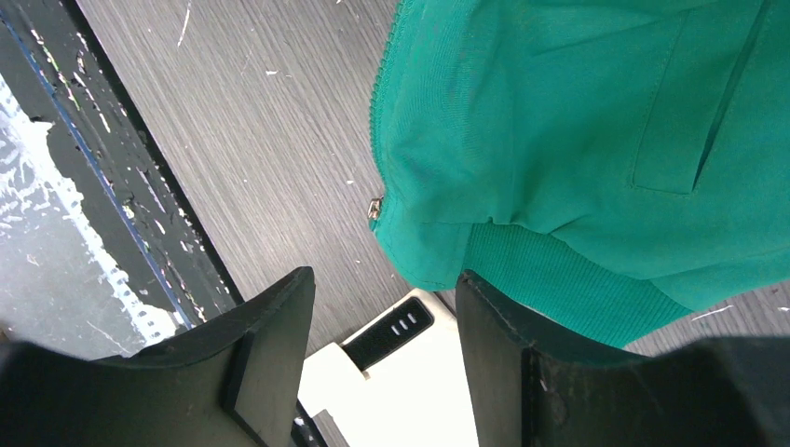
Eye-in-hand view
With a tolerance of 1 in, is the gripper pointed at the zipper teeth at pixel (382, 76)?
no
Find: distance between gripper tips and the small metal zipper slider at pixel (374, 209). Use a full sentence.
Right now, the small metal zipper slider at pixel (374, 209) is 3.4 in from the gripper tips.
